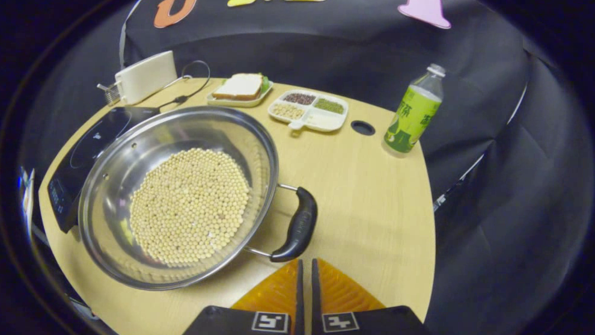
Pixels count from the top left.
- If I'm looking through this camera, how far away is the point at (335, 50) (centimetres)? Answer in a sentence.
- The distance between the lens and the point at (335, 50) is 50.7cm.
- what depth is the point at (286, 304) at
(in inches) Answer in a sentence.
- The point at (286, 304) is at a depth of 2.9in.
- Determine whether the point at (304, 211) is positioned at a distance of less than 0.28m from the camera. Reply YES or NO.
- YES
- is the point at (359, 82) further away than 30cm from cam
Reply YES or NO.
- YES
